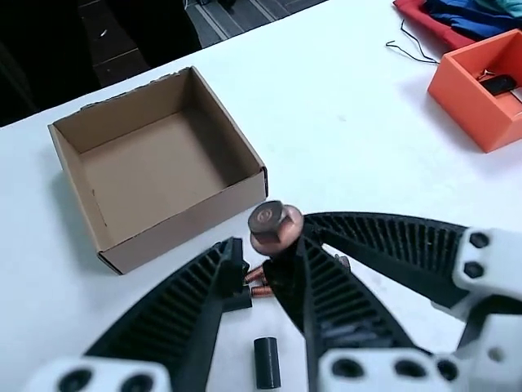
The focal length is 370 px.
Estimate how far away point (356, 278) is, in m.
0.102
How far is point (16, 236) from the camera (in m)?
0.346
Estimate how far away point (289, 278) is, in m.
0.134
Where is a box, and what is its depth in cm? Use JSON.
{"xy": [179, 216], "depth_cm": 30.1}
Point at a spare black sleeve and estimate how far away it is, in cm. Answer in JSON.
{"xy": [266, 361], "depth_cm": 27.1}
